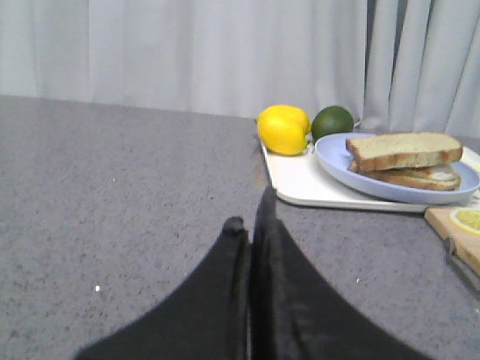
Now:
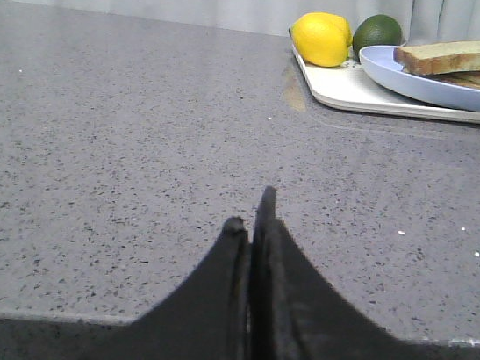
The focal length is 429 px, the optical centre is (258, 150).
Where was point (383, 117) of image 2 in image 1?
[335, 210]
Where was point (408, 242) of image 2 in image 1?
hidden
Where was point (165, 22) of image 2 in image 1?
[144, 108]
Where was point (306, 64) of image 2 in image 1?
[270, 155]
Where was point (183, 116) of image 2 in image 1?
[161, 222]
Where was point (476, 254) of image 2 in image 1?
hidden
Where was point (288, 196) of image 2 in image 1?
hidden
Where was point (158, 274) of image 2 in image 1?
out of view
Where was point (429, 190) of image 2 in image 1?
[366, 290]
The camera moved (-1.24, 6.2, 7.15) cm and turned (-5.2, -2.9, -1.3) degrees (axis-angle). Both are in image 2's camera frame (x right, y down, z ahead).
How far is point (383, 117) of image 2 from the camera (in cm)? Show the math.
Same point in image 1: (335, 210)
Lens distortion: small
With the camera's turn undone = (335, 210) rotated by (5.2, 2.9, 1.3) degrees = (356, 173)
Parallax in y = 173 - 117 = 56 px
Pixels from centre = 173 - 150 = 23 px
Depth = (focal length * move down - pixels from centre * move ahead) / parallax = (429 * 6.2 - 23 * 7.15) / 56 = (2659.8 - 164.45) / 56 = 2495.35 / 56 = 44.6 cm
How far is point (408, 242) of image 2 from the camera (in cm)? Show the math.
Same point in image 1: hidden, so can't triangulate
Depth ≈ 25.6 cm
